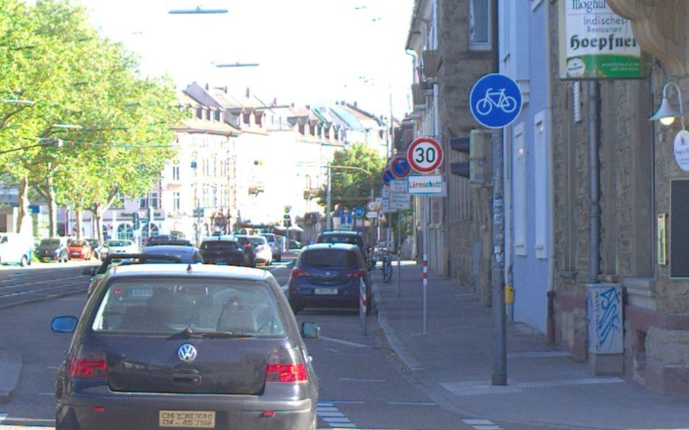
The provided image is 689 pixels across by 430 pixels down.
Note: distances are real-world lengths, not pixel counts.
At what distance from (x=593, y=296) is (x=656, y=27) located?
394 inches

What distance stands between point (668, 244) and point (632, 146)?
3.25 metres

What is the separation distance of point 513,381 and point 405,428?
23.3 ft

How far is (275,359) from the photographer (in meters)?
15.4

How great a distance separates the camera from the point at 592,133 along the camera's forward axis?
35061 millimetres

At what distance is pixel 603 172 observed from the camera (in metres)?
33.1

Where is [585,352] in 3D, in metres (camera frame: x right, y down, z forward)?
(3.27, 1.85, 34.41)

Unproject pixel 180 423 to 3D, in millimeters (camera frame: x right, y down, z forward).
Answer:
(-996, 1262, 15331)

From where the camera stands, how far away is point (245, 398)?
1541 cm

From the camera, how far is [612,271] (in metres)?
32.0

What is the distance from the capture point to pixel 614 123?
3188 cm

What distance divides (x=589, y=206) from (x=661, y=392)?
32.1ft

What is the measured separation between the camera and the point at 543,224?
45.1 meters

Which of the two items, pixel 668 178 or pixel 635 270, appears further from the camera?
pixel 635 270

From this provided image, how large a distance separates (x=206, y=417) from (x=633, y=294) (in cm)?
1373

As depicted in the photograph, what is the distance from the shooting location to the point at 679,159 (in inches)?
1013

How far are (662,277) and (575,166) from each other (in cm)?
873

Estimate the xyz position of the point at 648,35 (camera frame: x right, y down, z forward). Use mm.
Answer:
(3020, -1778, 25356)

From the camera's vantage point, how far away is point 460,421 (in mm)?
22518
